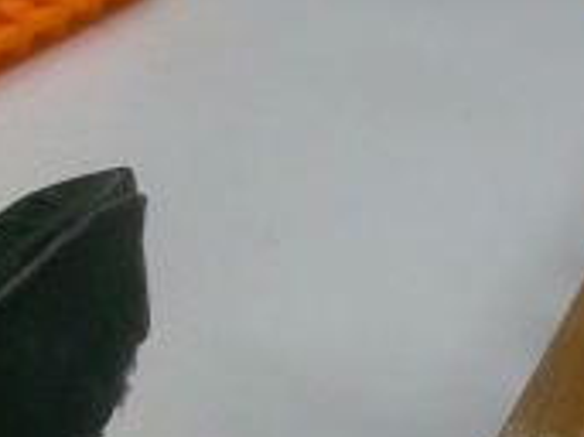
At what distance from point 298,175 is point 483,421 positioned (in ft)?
0.427

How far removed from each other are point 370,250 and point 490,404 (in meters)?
0.073

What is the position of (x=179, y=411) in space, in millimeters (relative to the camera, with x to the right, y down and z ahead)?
(-31, 55, 230)

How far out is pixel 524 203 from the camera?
25.8 centimetres

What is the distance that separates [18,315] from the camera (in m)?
0.071

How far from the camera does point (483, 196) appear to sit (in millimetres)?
265

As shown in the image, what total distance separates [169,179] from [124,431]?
0.379ft

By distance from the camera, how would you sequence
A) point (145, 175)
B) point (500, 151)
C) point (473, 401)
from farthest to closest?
point (145, 175), point (500, 151), point (473, 401)

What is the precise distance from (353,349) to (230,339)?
1.59 inches

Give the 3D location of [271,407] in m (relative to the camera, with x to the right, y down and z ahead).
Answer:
(-0.005, 0.054, 0.222)

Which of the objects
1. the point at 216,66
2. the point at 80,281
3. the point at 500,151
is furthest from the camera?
the point at 216,66

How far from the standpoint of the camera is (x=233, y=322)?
249 millimetres

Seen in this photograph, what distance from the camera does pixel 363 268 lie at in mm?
253

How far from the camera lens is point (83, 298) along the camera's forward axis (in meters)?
0.080

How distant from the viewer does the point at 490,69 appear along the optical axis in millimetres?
325

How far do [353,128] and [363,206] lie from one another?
50 mm

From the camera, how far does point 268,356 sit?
0.774 ft

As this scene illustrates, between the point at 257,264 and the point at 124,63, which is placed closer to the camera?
the point at 257,264

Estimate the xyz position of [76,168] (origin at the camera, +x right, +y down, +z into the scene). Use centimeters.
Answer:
(-8.8, -2.2, 33.3)

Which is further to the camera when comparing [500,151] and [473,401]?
[500,151]

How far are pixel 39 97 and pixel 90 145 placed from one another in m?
0.060

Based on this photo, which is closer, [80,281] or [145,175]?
[80,281]

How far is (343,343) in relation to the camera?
23.2 centimetres
